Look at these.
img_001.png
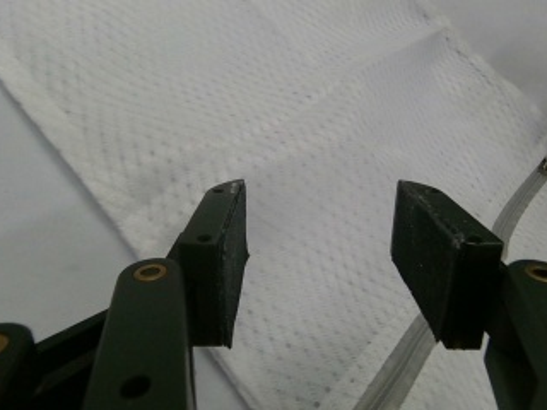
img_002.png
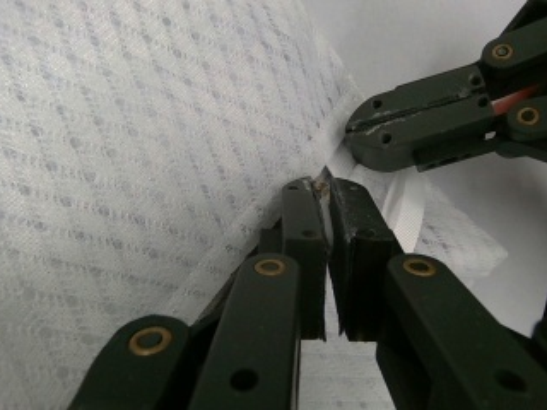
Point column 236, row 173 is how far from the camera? I'd say 0.106 m.
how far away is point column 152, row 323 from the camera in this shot Estimated at 0.061 m.
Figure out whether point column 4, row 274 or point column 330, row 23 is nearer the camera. Closer: point column 4, row 274
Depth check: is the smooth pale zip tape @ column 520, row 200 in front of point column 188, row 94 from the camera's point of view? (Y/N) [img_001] N
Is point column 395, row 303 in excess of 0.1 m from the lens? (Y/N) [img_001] Y
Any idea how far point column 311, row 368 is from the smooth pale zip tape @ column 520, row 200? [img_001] Approximately 0.181 m.
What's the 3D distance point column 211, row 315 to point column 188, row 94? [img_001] Best guess: 0.136 m.
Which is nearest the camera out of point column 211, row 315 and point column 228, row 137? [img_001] Looks like point column 211, row 315.
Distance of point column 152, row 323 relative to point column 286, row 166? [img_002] Estimated: 0.062 m.
